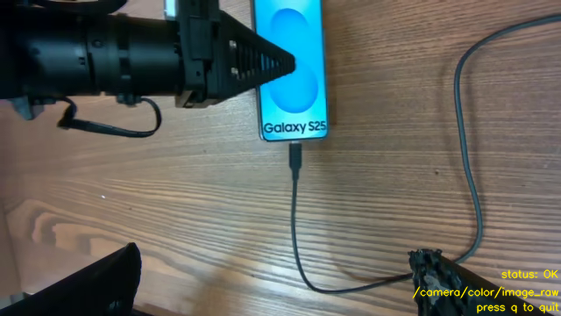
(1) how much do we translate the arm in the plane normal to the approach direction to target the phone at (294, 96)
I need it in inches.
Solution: 0.5 to the right and 0.5 up
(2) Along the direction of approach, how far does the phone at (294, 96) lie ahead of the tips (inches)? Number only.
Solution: 7.5
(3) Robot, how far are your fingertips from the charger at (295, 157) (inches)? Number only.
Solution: 8.5
